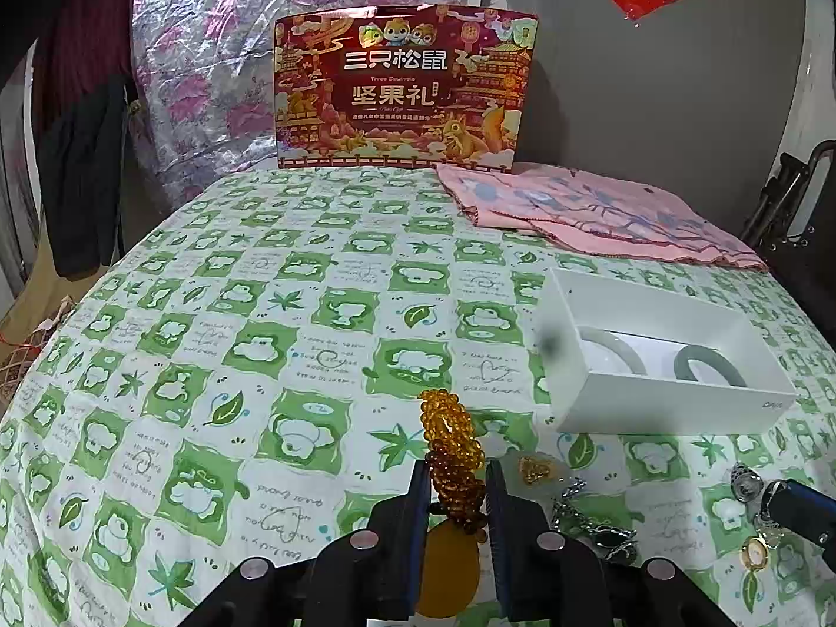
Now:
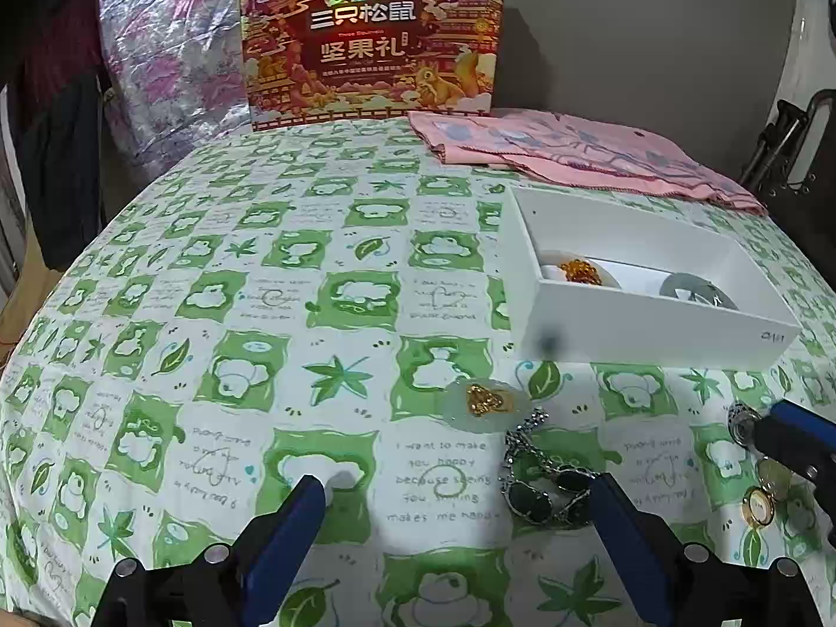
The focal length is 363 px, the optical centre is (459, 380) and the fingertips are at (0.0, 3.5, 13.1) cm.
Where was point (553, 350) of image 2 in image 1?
[590, 424]
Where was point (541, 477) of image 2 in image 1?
[581, 535]
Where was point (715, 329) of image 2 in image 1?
[724, 404]
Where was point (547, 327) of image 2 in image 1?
[589, 408]
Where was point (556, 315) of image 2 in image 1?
[599, 399]
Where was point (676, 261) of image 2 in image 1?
[689, 333]
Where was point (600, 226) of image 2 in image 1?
[627, 305]
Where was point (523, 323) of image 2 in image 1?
[567, 403]
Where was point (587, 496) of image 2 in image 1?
[622, 551]
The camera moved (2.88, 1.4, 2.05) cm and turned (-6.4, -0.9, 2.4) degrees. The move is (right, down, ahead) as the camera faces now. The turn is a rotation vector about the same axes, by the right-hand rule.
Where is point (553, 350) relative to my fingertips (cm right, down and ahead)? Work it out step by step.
Match in image 1: (590, 424)
Lens distortion: too large to triangulate
Depth by eye ≈ 16.1 cm
Right of the camera = (x - centre x) · depth / focal length = (553 - 459) · 16.1 / 363 = 4.2 cm
Down from the camera = (y - centre y) · depth / focal length = (350 - 380) · 16.1 / 363 = -1.3 cm
Offset = (right, down, depth) - fingertips = (4.2, -1.3, 16.1) - (0.0, 3.5, 13.1) = (4.2, -4.8, 3.0) cm
Between the fingers? no
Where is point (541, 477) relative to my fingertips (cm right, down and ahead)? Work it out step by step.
Match in image 1: (581, 535)
Lens distortion: too large to triangulate
Depth by eye ≈ 13.2 cm
Right of the camera ≈ 3.1 cm
Down from the camera ≈ 3.7 cm
Offset = (right, down, depth) - fingertips = (3.1, 3.7, 13.2) - (0.0, 3.5, 13.1) = (3.1, 0.2, 0.1) cm
Between the fingers? maybe
